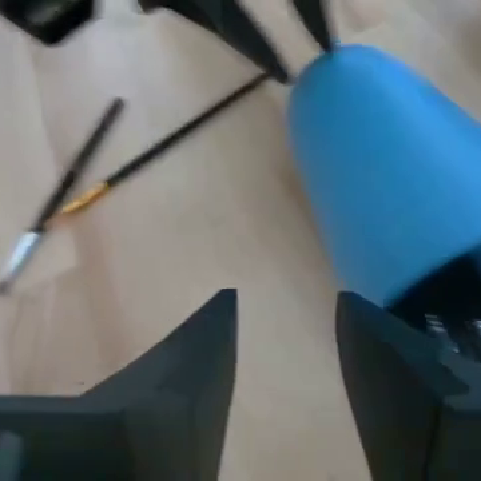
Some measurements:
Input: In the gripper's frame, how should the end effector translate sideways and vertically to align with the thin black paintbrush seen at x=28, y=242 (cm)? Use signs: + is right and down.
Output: -13.7, 3.0
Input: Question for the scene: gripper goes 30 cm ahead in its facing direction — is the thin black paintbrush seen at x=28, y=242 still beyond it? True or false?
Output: False
